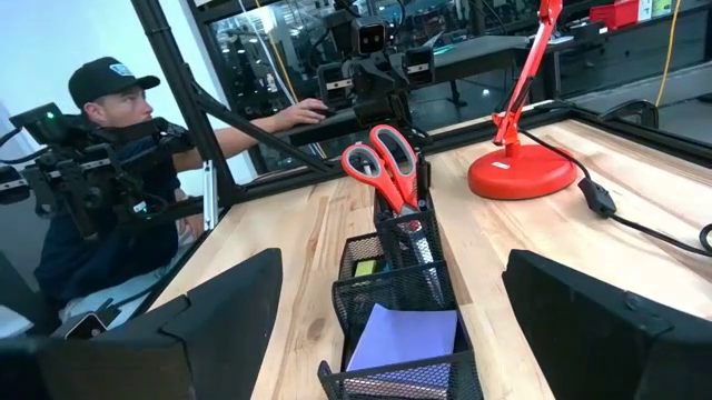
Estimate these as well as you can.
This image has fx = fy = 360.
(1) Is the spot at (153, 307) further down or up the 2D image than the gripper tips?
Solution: Down.
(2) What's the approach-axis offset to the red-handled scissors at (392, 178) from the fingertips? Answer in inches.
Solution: Around 10.5 inches.
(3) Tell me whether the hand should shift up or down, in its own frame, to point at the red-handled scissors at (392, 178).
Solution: Down.
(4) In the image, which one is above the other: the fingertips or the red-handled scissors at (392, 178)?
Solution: The red-handled scissors at (392, 178).
